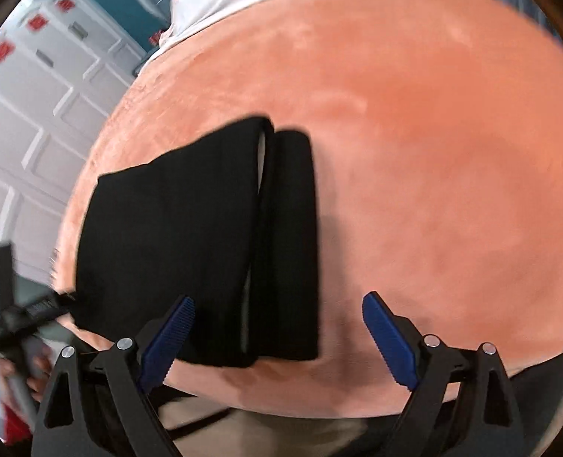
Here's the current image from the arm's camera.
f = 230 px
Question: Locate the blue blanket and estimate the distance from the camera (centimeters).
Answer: blue blanket not found

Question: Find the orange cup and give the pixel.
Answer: not found

